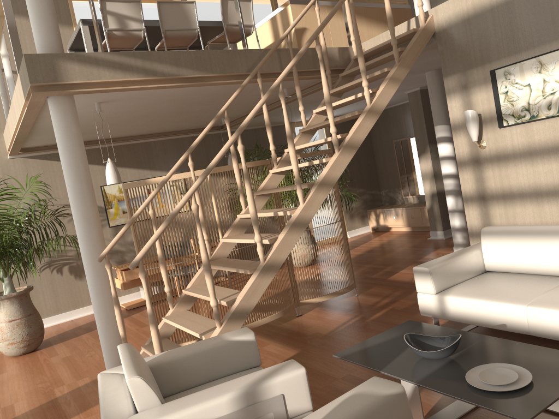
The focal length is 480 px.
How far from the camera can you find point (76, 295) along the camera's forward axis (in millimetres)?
6952

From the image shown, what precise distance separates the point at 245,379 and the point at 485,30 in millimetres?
3474

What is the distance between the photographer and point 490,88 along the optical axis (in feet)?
13.5

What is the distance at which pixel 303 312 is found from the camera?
5.08 meters

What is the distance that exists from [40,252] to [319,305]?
3195mm

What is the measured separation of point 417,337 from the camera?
281 centimetres

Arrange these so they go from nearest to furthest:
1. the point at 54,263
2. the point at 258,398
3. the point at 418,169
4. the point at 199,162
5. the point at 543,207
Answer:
the point at 258,398, the point at 543,207, the point at 54,263, the point at 199,162, the point at 418,169

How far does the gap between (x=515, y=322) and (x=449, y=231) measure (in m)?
4.80

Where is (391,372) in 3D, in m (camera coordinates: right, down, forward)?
(0.60, 0.88, 2.61)

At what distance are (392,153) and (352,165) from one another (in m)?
0.83

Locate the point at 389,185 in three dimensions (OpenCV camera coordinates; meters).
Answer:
(2.25, -0.49, 9.92)

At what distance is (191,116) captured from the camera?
6.61 meters

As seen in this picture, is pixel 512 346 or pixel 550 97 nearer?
pixel 512 346

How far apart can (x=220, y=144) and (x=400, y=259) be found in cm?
357

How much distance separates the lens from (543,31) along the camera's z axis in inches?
144

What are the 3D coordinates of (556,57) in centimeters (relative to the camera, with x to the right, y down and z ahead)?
(206, -114, 360)

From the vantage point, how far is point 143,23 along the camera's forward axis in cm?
501

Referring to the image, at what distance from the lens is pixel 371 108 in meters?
3.98

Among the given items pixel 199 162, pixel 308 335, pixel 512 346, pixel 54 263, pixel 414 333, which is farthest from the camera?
pixel 199 162

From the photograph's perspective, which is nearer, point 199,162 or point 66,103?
point 66,103

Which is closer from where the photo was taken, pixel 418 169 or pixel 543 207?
pixel 543 207

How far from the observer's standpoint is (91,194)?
3952 mm

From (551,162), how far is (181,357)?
10.3ft
